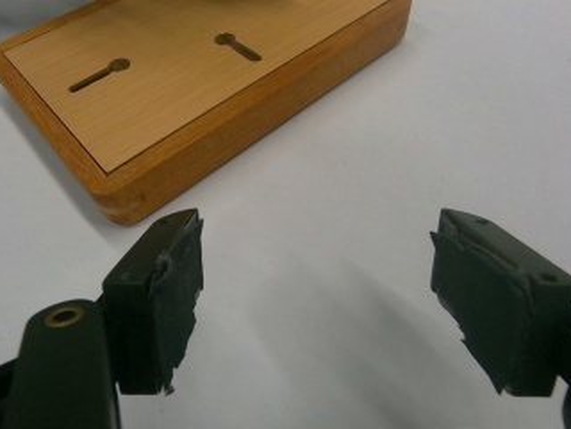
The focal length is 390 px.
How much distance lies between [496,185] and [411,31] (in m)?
0.106

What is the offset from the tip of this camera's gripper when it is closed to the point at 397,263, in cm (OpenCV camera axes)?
(3.0, 1.1, 2.2)

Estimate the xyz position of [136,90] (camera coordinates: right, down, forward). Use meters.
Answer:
(-0.060, -0.050, 0.156)

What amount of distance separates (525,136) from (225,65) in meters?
0.129

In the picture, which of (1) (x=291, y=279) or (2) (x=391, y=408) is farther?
(1) (x=291, y=279)

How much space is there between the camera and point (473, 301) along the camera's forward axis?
0.259ft

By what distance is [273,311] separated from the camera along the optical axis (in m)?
0.127

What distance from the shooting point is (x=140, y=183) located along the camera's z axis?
0.444 ft

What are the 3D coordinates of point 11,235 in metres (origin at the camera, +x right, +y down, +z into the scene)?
(-0.106, 0.008, 0.148)

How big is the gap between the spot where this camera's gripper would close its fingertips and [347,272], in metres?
0.028

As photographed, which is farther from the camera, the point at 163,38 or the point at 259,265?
the point at 163,38

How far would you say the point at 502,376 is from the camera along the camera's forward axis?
70 mm

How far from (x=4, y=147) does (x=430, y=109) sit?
0.193 meters

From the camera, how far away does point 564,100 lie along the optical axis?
0.564 ft

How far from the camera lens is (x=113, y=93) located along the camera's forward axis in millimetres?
155

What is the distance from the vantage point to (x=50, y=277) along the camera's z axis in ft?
0.451

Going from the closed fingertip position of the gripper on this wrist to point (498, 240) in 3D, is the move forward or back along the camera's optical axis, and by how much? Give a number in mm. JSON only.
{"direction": "back", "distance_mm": 34}

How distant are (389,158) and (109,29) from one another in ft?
0.468

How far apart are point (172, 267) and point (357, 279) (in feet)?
0.243

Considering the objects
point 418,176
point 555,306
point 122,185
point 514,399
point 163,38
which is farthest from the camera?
point 163,38

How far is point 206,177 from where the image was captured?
0.521 feet

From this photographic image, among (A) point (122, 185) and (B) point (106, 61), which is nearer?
(A) point (122, 185)

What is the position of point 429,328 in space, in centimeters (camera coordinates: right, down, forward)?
(4.5, 3.5, 12.1)

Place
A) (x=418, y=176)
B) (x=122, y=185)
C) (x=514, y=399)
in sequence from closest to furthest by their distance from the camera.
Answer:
(x=514, y=399) < (x=122, y=185) < (x=418, y=176)

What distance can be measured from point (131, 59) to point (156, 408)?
138 mm

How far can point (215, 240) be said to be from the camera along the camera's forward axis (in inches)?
5.62

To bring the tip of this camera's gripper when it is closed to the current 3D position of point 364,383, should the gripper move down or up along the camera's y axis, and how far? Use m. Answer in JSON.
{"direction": "down", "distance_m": 0.043}
